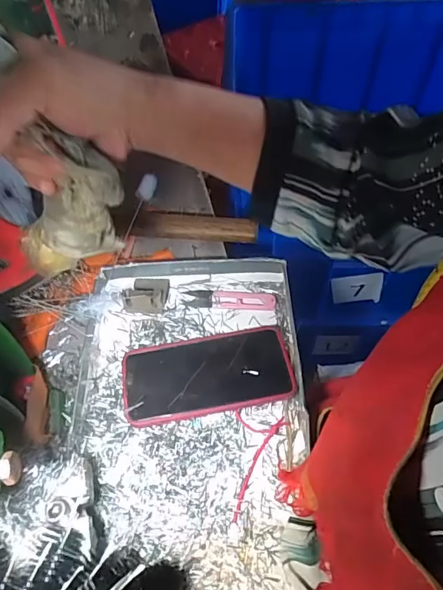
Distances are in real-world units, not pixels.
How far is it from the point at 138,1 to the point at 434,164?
873 mm

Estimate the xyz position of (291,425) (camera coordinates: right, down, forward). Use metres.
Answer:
(0.065, 0.122, 0.416)

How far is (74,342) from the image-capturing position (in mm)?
479

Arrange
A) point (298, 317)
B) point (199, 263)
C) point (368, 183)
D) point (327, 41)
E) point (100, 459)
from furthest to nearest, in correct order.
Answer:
point (298, 317) → point (327, 41) → point (199, 263) → point (100, 459) → point (368, 183)

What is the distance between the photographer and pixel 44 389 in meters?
0.404

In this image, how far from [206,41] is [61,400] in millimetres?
1080

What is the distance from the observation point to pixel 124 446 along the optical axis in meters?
0.393

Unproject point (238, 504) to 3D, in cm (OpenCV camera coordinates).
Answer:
(1.4, 17.7, 38.0)

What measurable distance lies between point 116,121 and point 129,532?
12.23 inches

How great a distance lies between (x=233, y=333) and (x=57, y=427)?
191 millimetres

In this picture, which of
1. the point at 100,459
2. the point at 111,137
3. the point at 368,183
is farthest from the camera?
the point at 100,459

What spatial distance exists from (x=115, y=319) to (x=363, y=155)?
0.306m

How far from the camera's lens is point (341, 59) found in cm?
85.3

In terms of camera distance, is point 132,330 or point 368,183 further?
point 132,330

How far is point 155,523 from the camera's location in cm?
36.8

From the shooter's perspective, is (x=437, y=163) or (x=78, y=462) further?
(x=78, y=462)

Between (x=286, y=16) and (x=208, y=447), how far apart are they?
0.754m

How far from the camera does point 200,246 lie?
1.787 ft

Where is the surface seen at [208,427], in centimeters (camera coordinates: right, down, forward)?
(-1.2, 12.3, 41.4)

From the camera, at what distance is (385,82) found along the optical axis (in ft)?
2.990

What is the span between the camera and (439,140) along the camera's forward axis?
274mm

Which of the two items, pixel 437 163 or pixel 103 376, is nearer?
pixel 437 163

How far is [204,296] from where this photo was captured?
500 mm
